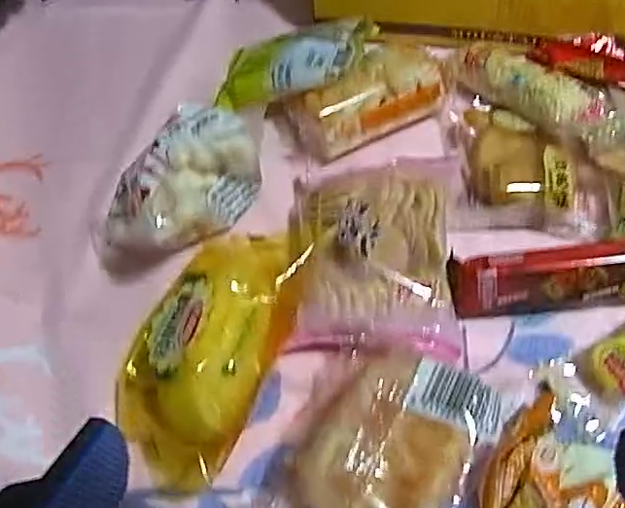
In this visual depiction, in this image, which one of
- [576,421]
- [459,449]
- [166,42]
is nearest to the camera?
[459,449]

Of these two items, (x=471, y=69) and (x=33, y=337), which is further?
(x=471, y=69)

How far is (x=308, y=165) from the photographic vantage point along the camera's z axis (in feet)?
1.051

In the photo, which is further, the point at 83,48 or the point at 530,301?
the point at 83,48

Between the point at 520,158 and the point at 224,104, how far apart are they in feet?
0.538

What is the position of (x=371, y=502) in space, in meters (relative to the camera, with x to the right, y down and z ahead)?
(0.020, 0.087, 0.196)

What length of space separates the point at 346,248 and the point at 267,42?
15.6 cm

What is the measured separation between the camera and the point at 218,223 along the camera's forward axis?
28.5 cm

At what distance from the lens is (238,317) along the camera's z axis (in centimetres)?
22.9

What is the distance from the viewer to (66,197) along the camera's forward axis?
32.5 cm

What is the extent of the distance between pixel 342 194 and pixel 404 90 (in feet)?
0.247

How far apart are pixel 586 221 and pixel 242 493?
201 millimetres

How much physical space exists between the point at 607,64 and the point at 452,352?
181 millimetres

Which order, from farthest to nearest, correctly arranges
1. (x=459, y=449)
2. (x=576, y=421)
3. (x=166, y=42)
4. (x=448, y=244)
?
(x=166, y=42) → (x=448, y=244) → (x=576, y=421) → (x=459, y=449)

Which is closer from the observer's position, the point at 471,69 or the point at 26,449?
the point at 26,449

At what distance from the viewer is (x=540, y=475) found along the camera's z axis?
20.2 centimetres

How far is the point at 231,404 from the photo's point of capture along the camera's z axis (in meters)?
0.217

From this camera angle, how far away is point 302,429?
0.243 meters

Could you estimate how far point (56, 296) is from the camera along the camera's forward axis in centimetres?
28.9

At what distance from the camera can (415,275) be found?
254mm

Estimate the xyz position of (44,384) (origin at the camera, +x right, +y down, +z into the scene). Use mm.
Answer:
(-130, 62, 262)

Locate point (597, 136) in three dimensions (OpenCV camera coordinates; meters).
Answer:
(0.139, -0.058, 0.267)

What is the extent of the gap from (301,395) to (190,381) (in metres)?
0.056
